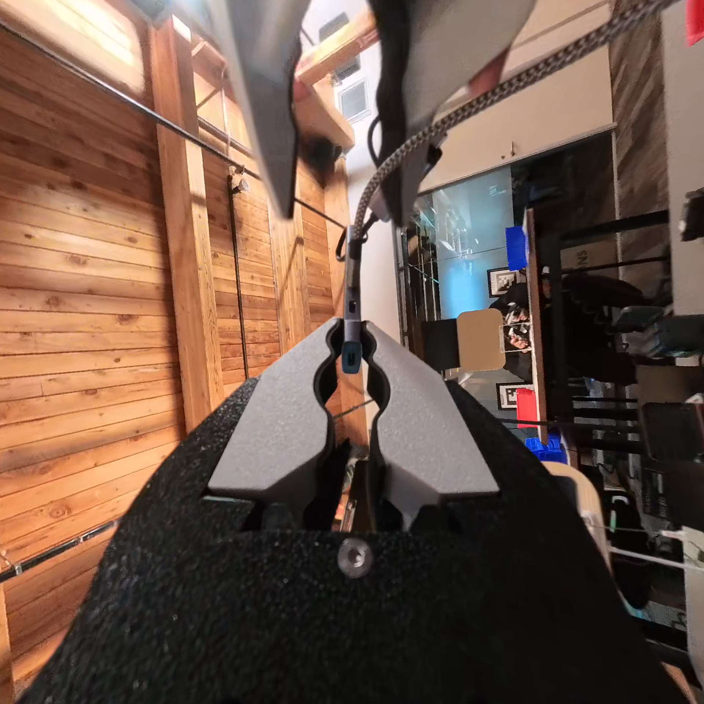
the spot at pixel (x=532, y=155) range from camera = 10.8 ft.
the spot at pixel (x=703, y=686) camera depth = 1.6 ft.
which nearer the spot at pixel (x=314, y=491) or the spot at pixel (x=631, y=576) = The spot at pixel (x=314, y=491).
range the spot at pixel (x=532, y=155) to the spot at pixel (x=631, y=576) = 12.7 ft.
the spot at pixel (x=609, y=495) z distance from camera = 6.6 ft.
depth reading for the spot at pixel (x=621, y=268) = 9.8 ft.
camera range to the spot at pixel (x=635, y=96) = 8.1 ft.
